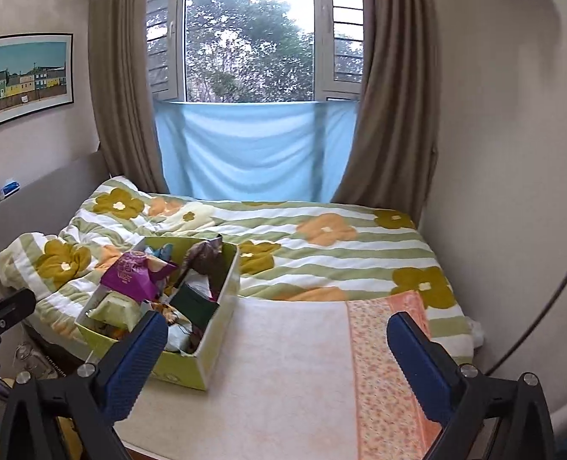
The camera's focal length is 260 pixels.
how much further back is the box at 219,332 compared to the towel at 274,396
Options: 5 cm | 8 cm
Answer: 5 cm
distance camera the spot at 445,295
Options: 16 cm | 65 cm | 32 cm
Answer: 65 cm
Which one's further back, the spot at 485,262 or the spot at 379,158?
Options: the spot at 379,158 | the spot at 485,262
Answer: the spot at 379,158
distance camera the spot at 160,282
Options: 123 cm | 68 cm | 221 cm | 38 cm
Answer: 38 cm
At what distance from the camera does the spot at 393,332 appear?
Options: 11 cm | 6 cm
Answer: 11 cm
